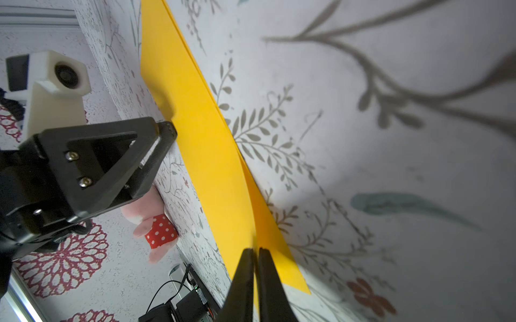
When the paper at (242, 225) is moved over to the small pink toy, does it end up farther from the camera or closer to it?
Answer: Farther
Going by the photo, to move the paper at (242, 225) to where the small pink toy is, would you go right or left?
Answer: Left
